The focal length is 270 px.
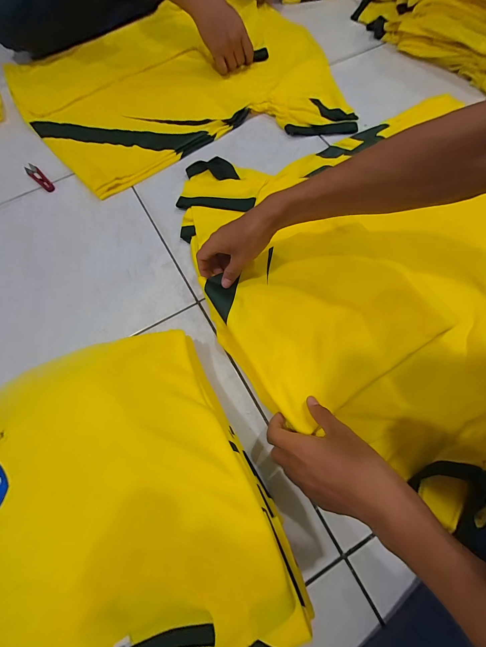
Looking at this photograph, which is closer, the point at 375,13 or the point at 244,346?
the point at 244,346

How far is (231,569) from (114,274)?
0.442m

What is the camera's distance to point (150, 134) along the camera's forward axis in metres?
0.574

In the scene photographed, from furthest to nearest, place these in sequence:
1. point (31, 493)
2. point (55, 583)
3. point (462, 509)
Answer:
point (462, 509) > point (31, 493) > point (55, 583)

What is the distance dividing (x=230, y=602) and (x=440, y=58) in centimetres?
101.2

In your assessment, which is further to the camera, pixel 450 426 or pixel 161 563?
pixel 450 426

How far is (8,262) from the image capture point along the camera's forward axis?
1.596ft

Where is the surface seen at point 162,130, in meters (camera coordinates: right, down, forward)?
(-0.173, -0.418, 0.577)

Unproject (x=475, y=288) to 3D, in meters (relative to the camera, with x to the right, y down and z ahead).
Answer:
(0.365, -0.054, 0.419)

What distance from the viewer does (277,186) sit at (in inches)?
19.59

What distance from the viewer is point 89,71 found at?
0.644 meters

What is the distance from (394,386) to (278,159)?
1.580ft

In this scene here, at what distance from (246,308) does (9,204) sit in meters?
0.527

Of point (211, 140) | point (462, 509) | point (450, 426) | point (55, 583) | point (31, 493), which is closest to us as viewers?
point (55, 583)

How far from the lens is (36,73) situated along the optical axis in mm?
638

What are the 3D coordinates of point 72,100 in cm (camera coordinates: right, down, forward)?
(-38.5, -50.5, 60.3)

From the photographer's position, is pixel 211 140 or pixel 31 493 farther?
pixel 211 140

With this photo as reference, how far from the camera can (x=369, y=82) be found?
606mm

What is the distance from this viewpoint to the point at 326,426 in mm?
302

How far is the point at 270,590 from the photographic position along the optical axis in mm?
201

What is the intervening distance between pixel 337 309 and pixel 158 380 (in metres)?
0.275

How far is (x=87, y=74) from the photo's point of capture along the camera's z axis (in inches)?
25.29

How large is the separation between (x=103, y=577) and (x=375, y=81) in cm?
94.3
